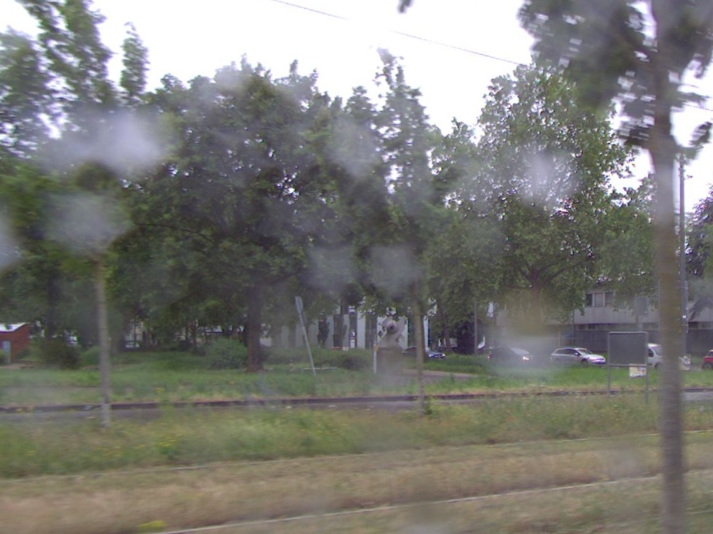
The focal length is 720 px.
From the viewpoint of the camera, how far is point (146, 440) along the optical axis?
375 inches

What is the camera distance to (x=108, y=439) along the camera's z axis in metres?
9.90

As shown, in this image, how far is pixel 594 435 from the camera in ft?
34.3

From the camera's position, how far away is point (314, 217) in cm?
2884

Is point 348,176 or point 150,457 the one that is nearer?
point 150,457

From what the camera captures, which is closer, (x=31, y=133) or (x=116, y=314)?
(x=31, y=133)

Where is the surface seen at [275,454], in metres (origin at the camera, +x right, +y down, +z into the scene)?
(-0.99, 2.24, 8.99)

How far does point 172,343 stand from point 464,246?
118 ft

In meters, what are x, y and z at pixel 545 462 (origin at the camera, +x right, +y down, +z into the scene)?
(2.19, 2.17, 8.00)

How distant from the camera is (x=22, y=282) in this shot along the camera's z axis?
98.7 feet

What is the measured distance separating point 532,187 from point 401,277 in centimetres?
2990

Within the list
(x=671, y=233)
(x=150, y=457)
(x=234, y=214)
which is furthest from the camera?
(x=671, y=233)

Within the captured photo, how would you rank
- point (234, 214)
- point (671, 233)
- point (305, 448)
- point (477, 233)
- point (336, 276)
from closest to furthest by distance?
point (305, 448), point (336, 276), point (234, 214), point (477, 233), point (671, 233)

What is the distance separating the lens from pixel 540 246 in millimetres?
41631

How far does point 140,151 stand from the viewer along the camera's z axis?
1168 centimetres

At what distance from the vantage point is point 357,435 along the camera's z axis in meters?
10.4

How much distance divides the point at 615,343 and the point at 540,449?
715 centimetres

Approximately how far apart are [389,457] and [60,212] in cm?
624

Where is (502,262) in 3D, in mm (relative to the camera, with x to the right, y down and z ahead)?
(8884, -313, 42785)

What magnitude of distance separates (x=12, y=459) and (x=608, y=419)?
917cm

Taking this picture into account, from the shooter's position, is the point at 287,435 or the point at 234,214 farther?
the point at 234,214

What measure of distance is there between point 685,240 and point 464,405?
61116mm

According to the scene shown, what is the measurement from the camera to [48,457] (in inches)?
353
